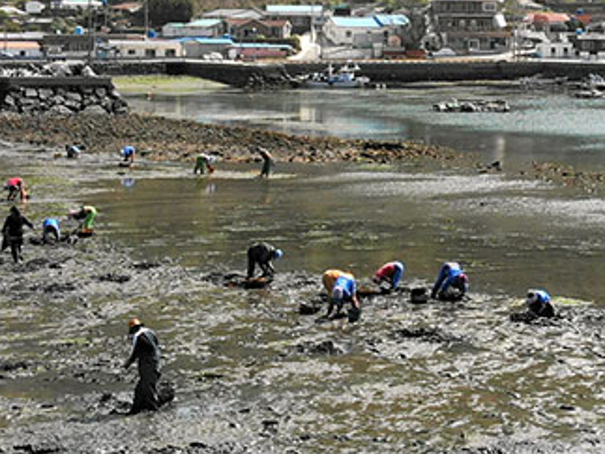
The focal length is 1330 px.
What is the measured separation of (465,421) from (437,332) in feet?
13.0

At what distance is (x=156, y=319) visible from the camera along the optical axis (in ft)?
62.2

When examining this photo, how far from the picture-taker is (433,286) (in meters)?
20.6

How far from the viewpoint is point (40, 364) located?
1663cm

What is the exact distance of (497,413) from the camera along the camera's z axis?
14.0 meters

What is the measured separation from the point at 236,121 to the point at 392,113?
9501 mm

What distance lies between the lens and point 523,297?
20.2 metres

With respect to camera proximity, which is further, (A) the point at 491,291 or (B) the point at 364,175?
(B) the point at 364,175

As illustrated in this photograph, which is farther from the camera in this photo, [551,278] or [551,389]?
[551,278]

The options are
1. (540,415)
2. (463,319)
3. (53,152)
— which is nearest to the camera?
(540,415)

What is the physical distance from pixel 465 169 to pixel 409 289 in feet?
64.5

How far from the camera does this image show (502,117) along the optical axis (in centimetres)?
6449

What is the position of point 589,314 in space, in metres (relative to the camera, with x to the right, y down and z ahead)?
(4.10, 1.25, 18.80)

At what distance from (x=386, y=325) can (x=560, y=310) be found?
2691 millimetres

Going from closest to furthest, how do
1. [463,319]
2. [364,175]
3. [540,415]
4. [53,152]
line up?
[540,415] → [463,319] → [364,175] → [53,152]

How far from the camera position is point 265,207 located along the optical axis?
3151cm

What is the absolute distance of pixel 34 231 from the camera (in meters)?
27.3

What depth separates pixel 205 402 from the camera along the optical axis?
1483cm

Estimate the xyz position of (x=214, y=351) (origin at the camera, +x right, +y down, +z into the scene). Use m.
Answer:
(-1.08, 1.57, 17.12)

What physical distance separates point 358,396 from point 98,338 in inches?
177

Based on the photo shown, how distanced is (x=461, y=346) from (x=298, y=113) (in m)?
51.2

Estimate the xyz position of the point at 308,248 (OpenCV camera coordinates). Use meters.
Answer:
(0.13, 0.41, 25.42)

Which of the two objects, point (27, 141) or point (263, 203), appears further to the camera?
point (27, 141)
